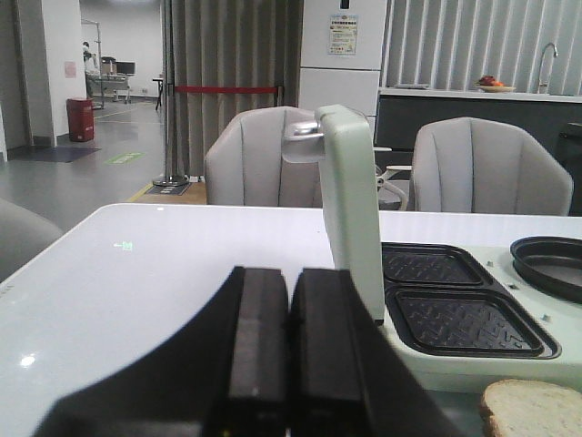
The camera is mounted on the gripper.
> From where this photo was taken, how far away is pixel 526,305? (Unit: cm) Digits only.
45
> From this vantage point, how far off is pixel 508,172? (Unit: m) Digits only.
1.39
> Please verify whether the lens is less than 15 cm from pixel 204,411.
yes
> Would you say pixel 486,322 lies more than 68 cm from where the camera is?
no
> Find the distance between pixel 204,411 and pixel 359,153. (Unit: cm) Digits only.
28
